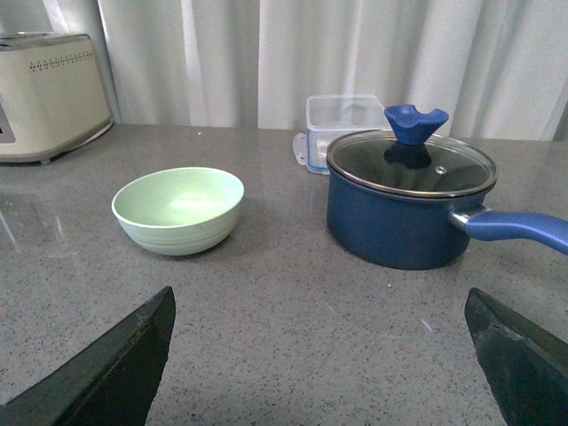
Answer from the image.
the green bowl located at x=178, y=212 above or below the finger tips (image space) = above
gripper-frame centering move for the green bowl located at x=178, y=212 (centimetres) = 13.4 to the left / 13.5 down
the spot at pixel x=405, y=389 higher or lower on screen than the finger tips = lower
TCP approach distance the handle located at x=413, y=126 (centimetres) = 24.7
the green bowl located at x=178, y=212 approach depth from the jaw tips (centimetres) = 28.9
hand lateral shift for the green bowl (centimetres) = 13.4 to the left
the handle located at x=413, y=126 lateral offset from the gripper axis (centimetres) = 10.9 to the right
